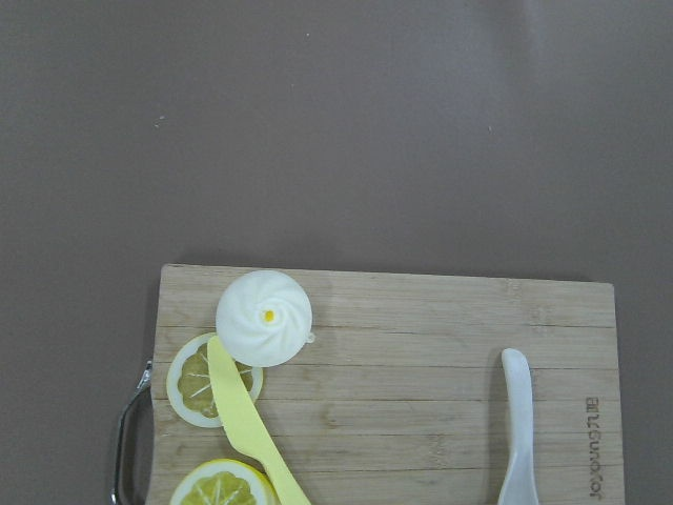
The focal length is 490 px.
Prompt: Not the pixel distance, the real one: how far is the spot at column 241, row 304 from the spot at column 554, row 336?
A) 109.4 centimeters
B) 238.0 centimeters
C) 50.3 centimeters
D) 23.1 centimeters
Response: D)

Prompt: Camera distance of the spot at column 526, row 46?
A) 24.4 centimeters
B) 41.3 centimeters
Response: B)

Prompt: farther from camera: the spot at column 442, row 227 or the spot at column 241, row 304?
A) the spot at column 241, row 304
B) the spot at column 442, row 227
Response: B)

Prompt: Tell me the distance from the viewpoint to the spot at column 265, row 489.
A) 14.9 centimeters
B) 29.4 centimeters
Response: B)

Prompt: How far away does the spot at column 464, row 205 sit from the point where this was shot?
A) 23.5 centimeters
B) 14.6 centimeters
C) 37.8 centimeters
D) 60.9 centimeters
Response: C)

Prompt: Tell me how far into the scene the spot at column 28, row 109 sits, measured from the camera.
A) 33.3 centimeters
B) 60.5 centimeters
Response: A)

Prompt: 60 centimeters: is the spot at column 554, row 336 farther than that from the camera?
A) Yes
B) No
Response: B)

